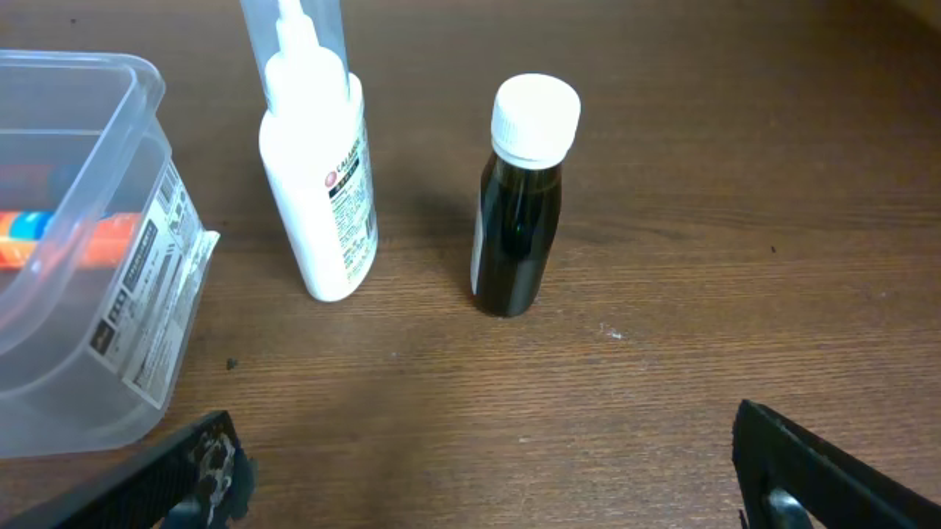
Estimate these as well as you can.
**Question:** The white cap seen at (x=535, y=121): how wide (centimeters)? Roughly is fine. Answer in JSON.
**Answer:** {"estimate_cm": 3}

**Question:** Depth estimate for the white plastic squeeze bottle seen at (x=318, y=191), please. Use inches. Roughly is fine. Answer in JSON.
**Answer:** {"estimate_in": 7}

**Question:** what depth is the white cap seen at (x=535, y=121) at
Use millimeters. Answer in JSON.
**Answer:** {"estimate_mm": 161}

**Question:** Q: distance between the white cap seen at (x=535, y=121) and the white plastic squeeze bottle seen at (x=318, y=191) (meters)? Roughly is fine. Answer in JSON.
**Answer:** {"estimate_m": 0.08}

